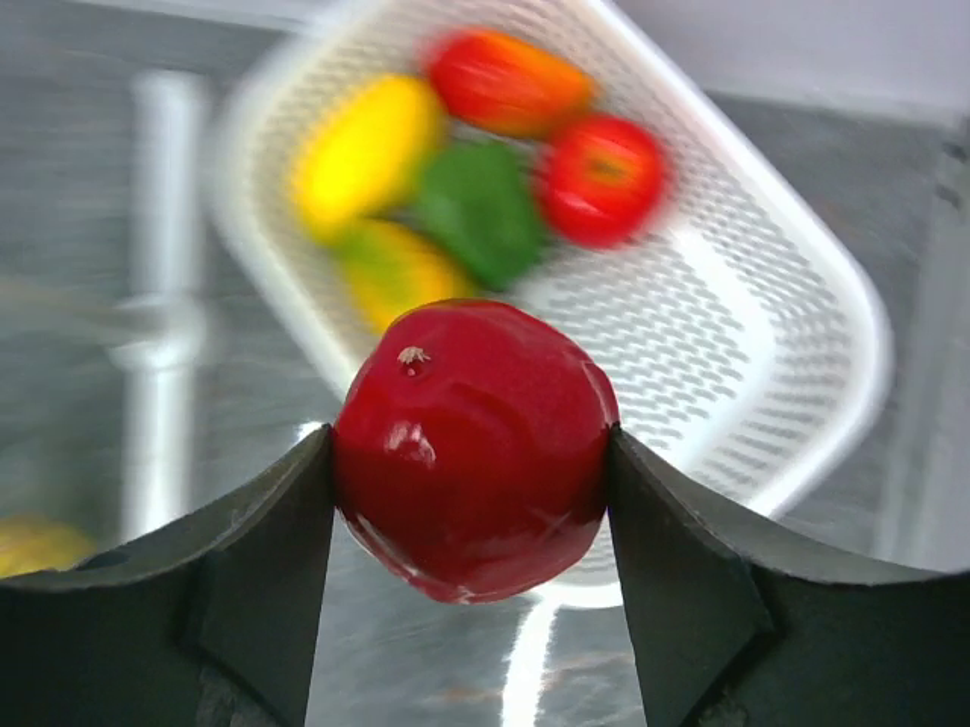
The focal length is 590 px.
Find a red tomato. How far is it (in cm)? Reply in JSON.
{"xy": [473, 424], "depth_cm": 12.0}
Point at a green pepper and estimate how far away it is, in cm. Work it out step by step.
Location: (476, 208)
Endpoints: (436, 156), (539, 259)
Span in pixels = sqrt((539 - 436)^2 + (259 - 156)^2) = 146 px
Physical span ≈ 8.6 cm
Depth = focal length * physical span / span in pixels = 590 * 8.6 / 146 = 34.8 cm
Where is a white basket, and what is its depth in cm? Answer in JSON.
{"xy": [735, 329], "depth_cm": 37.7}
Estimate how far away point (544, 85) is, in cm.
35.3
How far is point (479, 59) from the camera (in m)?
0.354
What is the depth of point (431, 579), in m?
0.130
